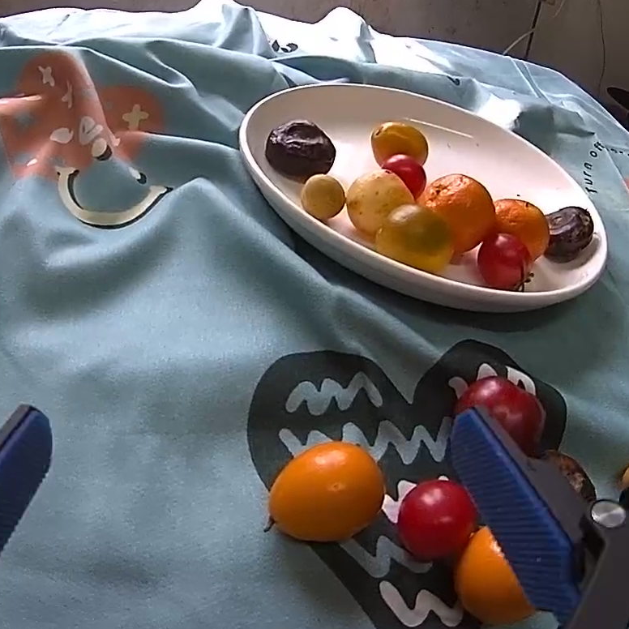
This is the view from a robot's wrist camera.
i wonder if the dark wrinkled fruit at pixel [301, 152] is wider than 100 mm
no

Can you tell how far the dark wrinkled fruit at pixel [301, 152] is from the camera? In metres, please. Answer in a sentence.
From the viewpoint of this photo, the dark wrinkled fruit at pixel [301, 152] is 0.301 m away.

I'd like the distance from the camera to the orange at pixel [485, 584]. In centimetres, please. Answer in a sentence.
The distance from the camera to the orange at pixel [485, 584] is 12.3 cm.

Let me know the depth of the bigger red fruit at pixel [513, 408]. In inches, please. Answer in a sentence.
The bigger red fruit at pixel [513, 408] has a depth from the camera of 6.6 in.

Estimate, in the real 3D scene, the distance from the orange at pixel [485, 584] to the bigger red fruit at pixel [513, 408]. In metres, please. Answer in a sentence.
The estimated distance from the bigger red fruit at pixel [513, 408] to the orange at pixel [485, 584] is 0.070 m.

